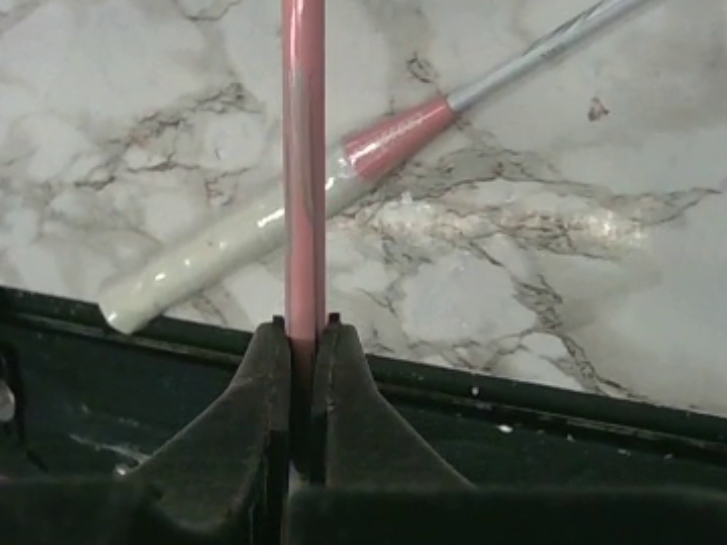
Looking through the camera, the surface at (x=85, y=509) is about 3 cm away.
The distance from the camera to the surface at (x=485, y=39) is 29 cm.
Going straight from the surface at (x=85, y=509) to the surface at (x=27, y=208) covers 45 cm.
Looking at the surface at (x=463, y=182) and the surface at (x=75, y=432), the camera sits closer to the surface at (x=463, y=182).
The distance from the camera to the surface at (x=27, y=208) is 44 cm.
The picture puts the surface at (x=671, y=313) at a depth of 29 cm.
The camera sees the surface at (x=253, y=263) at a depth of 37 cm.
